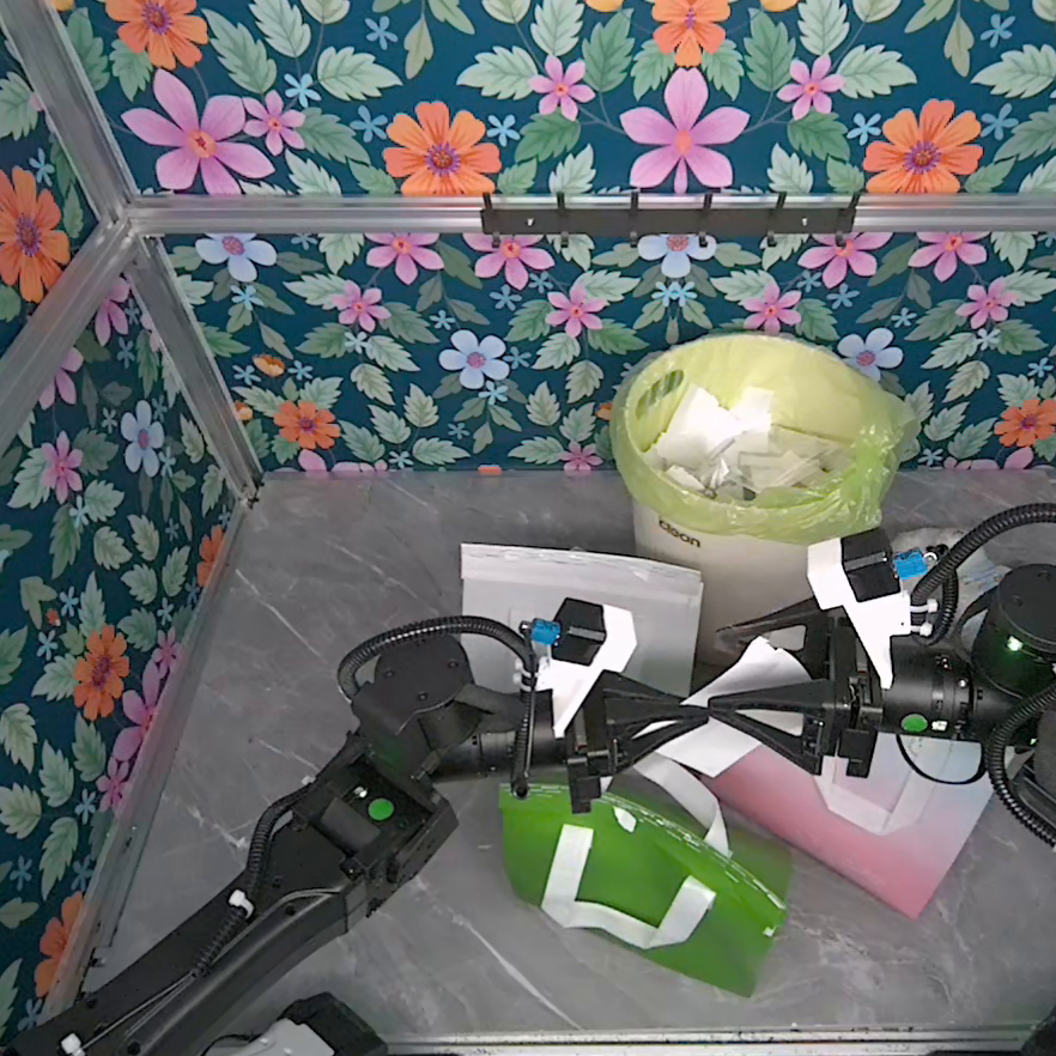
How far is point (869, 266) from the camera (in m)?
1.022
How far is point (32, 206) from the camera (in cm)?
83.5
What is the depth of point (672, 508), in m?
0.827
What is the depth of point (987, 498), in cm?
120.7
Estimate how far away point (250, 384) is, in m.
1.150
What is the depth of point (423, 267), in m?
1.020
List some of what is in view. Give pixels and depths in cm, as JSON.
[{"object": "shredded paper scraps in bin", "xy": [739, 448], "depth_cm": 101.8}]
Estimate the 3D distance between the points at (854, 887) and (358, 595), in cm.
66.8
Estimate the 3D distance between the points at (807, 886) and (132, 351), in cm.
94.3
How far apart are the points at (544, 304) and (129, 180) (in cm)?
45.8
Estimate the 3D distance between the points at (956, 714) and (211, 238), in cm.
92.5
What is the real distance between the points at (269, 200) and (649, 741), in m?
0.731
